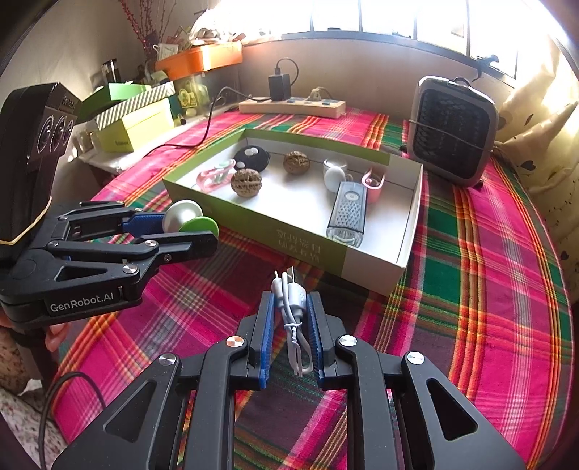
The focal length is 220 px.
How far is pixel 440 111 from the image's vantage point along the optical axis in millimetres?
185

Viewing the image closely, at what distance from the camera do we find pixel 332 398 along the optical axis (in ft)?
0.333

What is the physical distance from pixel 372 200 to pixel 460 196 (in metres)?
0.133

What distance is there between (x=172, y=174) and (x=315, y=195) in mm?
157

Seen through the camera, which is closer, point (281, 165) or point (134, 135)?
point (281, 165)

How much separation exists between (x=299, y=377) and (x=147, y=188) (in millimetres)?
310

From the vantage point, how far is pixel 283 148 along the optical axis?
275 mm

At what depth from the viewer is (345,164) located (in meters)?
0.224

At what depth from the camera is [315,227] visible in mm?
189

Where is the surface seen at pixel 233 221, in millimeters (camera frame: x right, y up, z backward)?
(-45, 17, -179)

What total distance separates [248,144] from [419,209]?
0.245 metres

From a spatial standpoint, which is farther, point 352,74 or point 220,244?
point 352,74

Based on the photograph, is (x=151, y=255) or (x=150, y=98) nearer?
(x=151, y=255)

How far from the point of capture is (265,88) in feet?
1.891

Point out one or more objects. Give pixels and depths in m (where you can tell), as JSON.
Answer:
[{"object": "orange shelf", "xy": [203, 58]}, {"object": "bundled white cable", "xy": [290, 297]}, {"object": "spool", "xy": [188, 219], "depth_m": 0.144}]

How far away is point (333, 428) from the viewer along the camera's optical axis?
0.089 meters

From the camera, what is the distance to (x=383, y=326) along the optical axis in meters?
0.128

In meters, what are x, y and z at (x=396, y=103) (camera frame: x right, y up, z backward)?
(0.270, 0.346, -0.429)
